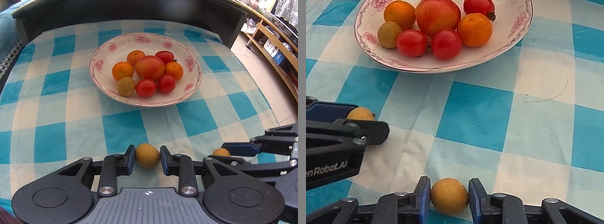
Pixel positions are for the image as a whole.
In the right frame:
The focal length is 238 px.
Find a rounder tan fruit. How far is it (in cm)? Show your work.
Pixel: (449, 196)
Edges: (449, 177), (449, 215)
Apparent size = 215 − 177 = 38 px
Actual size ≈ 2.3 cm
Distance = focal length × actual size ÷ apparent size = 238 × 2.3 ÷ 38 = 14.4 cm
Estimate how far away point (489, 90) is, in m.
0.208
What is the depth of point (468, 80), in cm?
21.5
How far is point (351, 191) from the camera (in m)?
0.182
